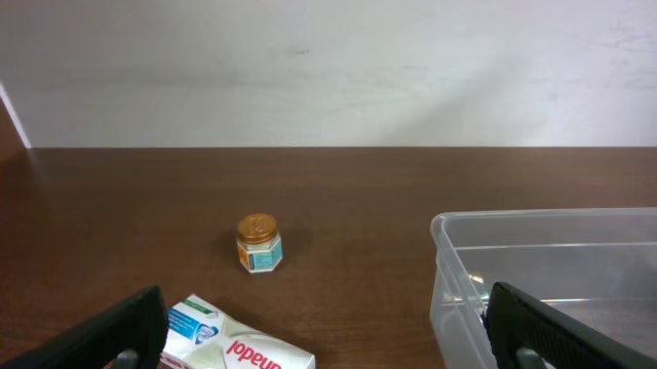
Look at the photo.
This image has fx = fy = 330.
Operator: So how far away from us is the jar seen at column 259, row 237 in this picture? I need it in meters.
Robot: Close to 0.324 m.
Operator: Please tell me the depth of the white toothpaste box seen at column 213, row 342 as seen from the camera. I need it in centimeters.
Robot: Its depth is about 23.9 cm.
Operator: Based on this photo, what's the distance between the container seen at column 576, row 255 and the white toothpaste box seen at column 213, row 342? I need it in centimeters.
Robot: Looks like 30.9 cm.
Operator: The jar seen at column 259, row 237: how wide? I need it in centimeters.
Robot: It measures about 4.2 cm.
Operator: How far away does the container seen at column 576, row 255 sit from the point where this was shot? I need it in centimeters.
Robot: It's roughly 28.9 cm from the lens.
